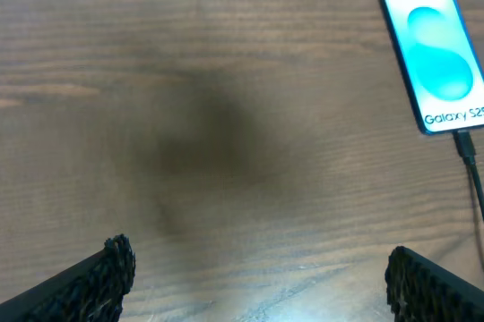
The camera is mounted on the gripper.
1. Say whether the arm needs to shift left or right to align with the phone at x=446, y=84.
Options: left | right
right
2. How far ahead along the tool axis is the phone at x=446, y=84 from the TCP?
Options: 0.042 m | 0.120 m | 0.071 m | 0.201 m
0.201 m
